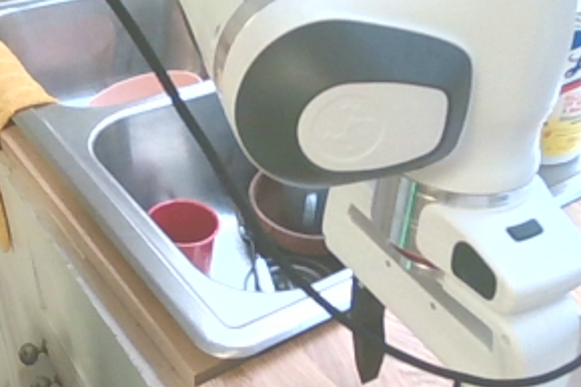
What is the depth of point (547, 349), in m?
0.407
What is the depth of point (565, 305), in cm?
41.3
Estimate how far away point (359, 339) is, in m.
0.571
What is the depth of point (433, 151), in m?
0.368
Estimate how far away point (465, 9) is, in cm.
35.2
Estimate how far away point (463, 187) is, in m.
0.405
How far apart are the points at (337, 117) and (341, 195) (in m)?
0.188
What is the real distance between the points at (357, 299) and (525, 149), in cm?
19.4
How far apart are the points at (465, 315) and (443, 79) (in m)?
0.158
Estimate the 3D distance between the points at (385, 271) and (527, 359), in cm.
12.2
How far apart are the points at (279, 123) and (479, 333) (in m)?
0.180
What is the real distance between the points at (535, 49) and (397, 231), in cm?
12.4
